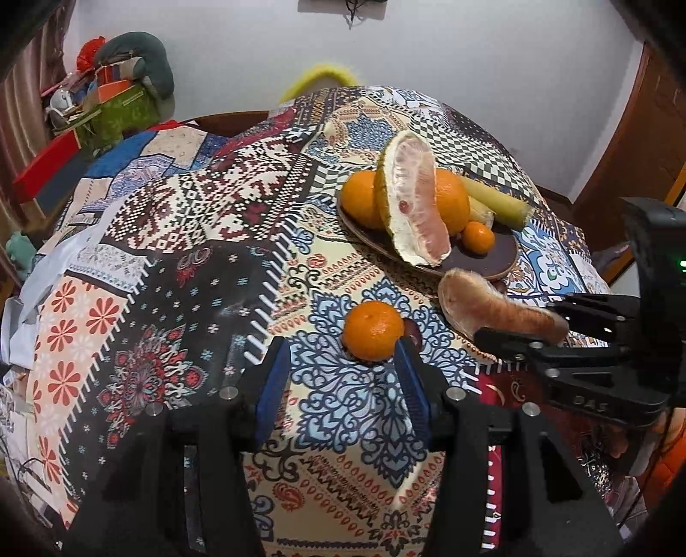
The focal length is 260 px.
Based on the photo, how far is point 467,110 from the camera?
1.202 metres

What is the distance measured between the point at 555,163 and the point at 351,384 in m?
2.253

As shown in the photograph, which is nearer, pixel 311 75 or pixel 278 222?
pixel 278 222

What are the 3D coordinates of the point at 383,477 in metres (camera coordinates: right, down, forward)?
(0.021, 0.106, 0.108)

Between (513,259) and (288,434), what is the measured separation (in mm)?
237

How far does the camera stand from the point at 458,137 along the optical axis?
47.6cm

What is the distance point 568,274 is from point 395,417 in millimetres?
285

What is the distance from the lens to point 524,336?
0.131 metres

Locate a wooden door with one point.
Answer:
(635, 141)

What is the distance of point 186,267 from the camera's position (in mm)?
187

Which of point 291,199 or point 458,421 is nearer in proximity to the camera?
point 458,421

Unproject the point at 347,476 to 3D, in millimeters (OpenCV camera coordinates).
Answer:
(2, 104, 108)

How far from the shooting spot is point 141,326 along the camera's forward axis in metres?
0.164

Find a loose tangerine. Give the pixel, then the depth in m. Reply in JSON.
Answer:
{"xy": [372, 330], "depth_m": 0.145}

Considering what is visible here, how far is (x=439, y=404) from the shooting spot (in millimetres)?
72

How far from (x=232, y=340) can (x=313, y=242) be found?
10.8 cm

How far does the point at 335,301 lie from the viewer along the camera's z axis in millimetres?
186

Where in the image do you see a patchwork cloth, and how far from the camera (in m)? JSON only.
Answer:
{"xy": [193, 240], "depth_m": 0.209}

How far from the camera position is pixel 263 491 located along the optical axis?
9.4cm

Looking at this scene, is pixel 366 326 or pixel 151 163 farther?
pixel 151 163
